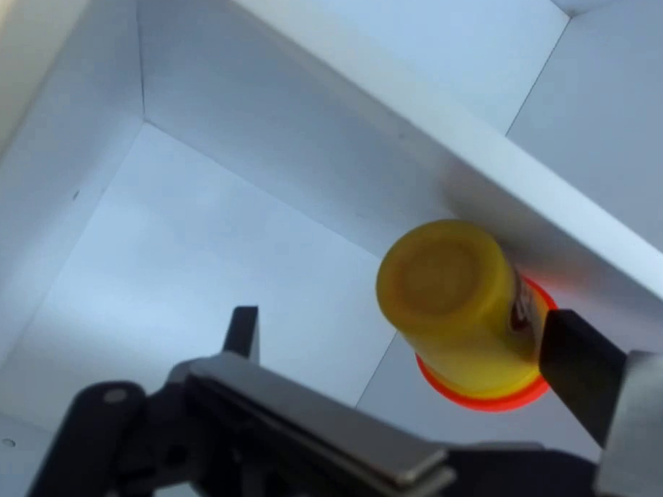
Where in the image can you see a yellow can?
(452, 300)

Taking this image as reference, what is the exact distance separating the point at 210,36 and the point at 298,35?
0.031 meters

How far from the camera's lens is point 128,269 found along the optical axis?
1.140 feet

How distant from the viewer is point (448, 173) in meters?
0.124

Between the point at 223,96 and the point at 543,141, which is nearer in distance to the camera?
the point at 223,96

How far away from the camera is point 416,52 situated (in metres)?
0.396

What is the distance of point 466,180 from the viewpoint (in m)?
0.122

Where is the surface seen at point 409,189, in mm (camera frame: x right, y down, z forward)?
(23, -17, 155)

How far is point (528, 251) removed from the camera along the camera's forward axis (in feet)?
0.498

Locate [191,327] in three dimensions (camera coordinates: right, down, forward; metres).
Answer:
(-0.099, 0.056, 0.366)

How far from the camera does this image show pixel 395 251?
0.168 m

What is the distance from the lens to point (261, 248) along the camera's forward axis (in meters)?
0.375

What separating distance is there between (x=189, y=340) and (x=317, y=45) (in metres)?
0.305

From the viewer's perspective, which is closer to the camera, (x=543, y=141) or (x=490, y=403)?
(x=490, y=403)

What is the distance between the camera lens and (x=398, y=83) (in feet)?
0.339

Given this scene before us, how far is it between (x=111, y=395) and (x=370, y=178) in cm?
10.0

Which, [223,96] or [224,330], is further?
[224,330]

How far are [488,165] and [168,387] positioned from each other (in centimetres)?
8.6
